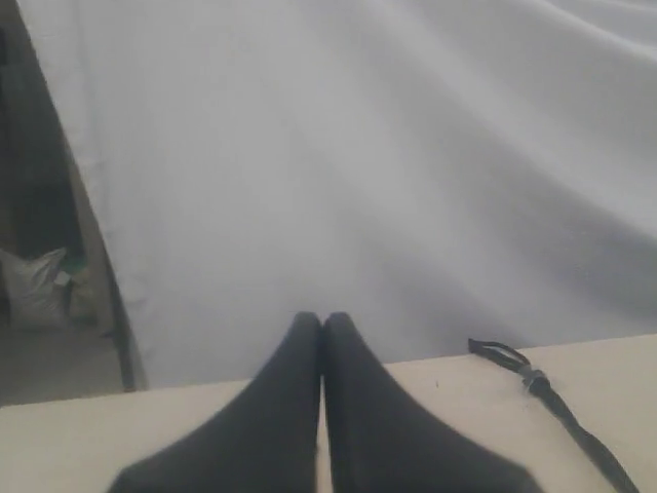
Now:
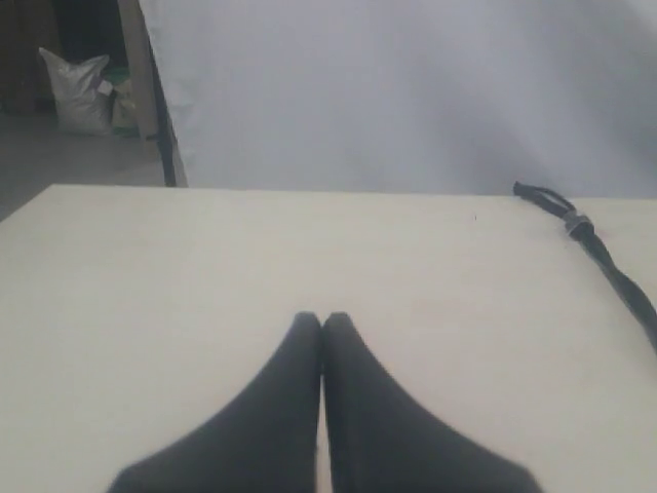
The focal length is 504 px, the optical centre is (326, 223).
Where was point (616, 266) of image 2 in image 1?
[579, 423]
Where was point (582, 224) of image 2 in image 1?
[538, 379]
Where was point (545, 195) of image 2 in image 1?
[498, 349]
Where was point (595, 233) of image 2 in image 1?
[552, 388]
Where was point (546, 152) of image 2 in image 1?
[491, 306]
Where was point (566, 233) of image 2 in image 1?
[524, 390]
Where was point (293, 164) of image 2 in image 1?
[251, 346]
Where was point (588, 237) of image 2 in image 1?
[547, 393]
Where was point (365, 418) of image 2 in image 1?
on the gripper
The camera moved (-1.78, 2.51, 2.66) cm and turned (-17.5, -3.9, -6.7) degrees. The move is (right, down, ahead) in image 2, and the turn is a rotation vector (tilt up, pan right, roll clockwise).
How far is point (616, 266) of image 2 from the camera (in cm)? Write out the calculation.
Match in image 1: (579, 423)
Lens distortion: small
Without the rotation = (579, 423) rotated by (17.5, 3.9, 6.7) degrees = (586, 292)
Parallax in x = 586 - 616 = -30 px
Pixels from centre = 586 - 326 = 260 px
Depth = (focal length · move right - pixels from centre · move ahead) / parallax = (504 · (-1.78) - 260 · 2.66) / (-30) = (-897.12 - 691.6) / (-30) = -1588.72 / (-30) = 53.0 cm
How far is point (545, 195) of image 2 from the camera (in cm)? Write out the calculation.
Match in image 1: (498, 349)
Lens distortion: small
Without the rotation = (498, 349) rotated by (17.5, 3.9, 6.7) degrees = (524, 215)
Parallax in x = 524 - 545 = -21 px
Pixels from centre = 524 - 326 = 198 px
Depth = (focal length · move right - pixels from centre · move ahead) / parallax = (504 · (-1.78) - 198 · 2.66) / (-21) = (-897.12 - 526.68) / (-21) = -1423.8 / (-21) = 67.8 cm
